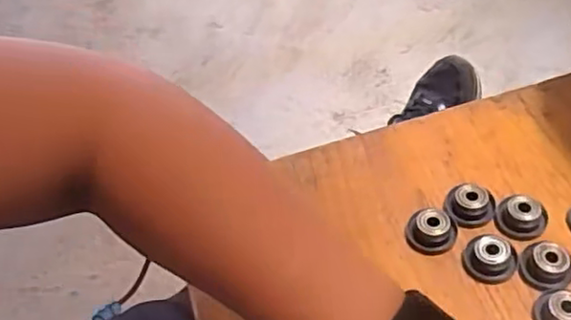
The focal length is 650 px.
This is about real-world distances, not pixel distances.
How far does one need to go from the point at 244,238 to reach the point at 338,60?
1.059 metres

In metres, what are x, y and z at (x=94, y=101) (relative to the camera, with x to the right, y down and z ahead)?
(-0.081, -0.025, 0.279)

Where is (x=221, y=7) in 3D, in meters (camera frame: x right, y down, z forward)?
(-0.154, -0.370, 1.570)

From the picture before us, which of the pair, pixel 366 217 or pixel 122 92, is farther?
pixel 366 217

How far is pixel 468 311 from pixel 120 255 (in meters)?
0.794

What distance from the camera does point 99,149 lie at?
0.274 m

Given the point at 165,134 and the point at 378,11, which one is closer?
the point at 165,134

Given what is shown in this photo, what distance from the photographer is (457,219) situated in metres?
0.431

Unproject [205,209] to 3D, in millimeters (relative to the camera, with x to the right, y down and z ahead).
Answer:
(-34, 21, 272)

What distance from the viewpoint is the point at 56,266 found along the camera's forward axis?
106.9 centimetres

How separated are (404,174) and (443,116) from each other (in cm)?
7.0

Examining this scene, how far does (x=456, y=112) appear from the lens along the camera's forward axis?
0.502 meters

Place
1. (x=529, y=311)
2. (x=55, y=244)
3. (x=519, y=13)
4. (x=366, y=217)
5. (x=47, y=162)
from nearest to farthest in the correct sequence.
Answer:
(x=47, y=162)
(x=529, y=311)
(x=366, y=217)
(x=55, y=244)
(x=519, y=13)

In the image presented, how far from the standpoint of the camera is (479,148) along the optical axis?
475 millimetres

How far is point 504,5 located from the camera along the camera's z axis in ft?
4.427

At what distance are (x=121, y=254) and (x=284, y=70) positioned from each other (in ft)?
1.602

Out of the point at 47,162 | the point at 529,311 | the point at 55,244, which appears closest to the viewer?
the point at 47,162

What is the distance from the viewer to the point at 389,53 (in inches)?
50.91

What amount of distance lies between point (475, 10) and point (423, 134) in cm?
97.2

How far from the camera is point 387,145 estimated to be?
482 millimetres

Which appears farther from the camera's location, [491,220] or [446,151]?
[446,151]

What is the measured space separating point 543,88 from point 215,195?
0.341m

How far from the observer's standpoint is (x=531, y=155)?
465 mm
